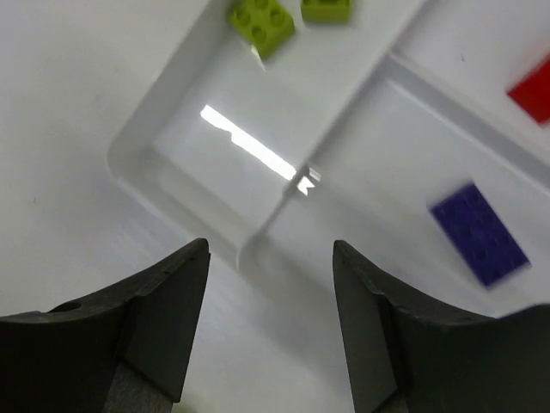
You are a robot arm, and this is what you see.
Q: If a robot that mixes up left and right were told to grab the one on the left in this view, which of the yellow-green lego @ (262, 21) or the purple brick @ (465, 214) would it grab? Format: JSON
A: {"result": "the purple brick"}
Q: If sunlight bounced off a mirror at the yellow-green lego @ (262, 21) and landed on the purple brick @ (465, 214), which way in the frame would the reflected light travel, right or left? Format: JSON
A: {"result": "right"}
